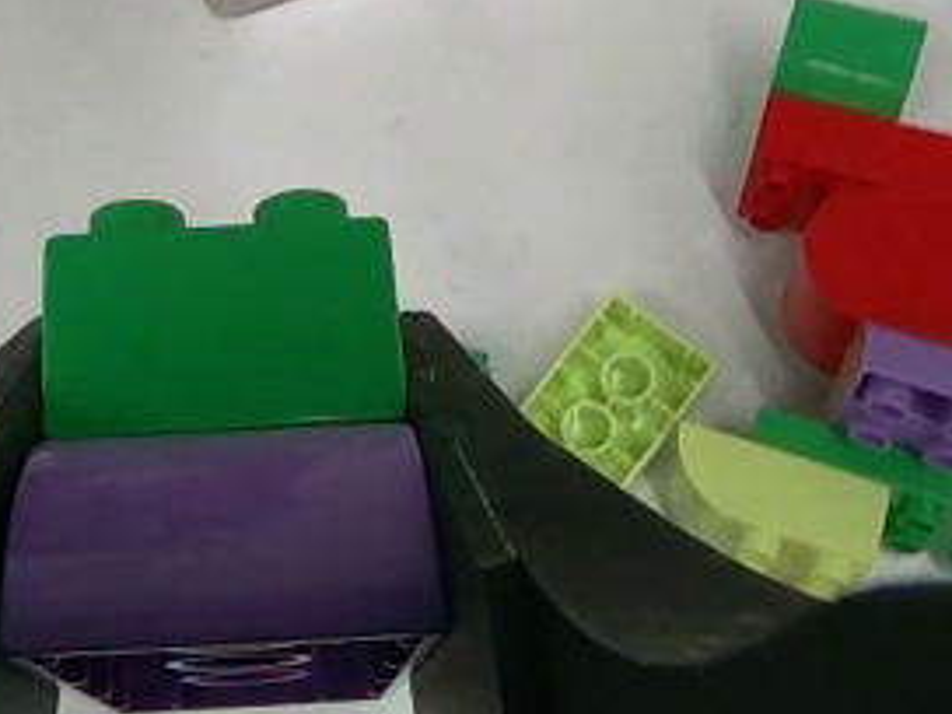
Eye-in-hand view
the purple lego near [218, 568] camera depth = 4.0 in.
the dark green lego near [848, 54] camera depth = 13.4 in.
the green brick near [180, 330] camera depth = 4.8 in.
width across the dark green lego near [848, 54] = 1.2 in.
